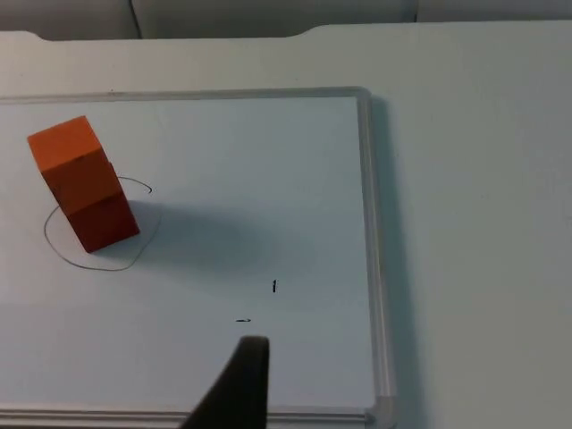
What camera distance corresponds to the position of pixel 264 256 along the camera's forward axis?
0.474 m

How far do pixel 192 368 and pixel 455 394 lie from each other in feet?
0.627

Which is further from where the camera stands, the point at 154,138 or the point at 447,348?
the point at 154,138

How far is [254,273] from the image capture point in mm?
463

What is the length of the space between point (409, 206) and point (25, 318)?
346mm

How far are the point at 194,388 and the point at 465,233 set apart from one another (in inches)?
10.42

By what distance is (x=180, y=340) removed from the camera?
425 millimetres

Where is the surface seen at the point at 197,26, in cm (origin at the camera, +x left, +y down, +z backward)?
(12.7, -29.4, -78.9)

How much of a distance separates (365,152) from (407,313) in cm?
18.9

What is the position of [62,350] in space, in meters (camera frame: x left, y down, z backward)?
(0.173, 0.094, -0.427)

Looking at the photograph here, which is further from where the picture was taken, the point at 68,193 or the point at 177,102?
the point at 177,102

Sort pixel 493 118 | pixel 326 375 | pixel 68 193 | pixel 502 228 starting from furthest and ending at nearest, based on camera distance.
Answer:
pixel 493 118 → pixel 502 228 → pixel 68 193 → pixel 326 375

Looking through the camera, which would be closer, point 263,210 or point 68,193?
point 68,193

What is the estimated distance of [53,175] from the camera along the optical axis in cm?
41.5

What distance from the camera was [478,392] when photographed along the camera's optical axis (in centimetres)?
38.8

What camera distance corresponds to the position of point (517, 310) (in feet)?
1.407

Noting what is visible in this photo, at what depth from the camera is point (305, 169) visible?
54.2 centimetres

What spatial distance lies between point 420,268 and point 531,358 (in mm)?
108

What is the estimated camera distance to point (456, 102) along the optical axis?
60.5cm

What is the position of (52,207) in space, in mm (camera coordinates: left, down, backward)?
(224, -22, -527)

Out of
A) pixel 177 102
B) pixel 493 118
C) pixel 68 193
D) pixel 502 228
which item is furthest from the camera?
pixel 177 102

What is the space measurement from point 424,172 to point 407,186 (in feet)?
0.084

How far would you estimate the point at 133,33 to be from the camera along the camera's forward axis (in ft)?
2.650
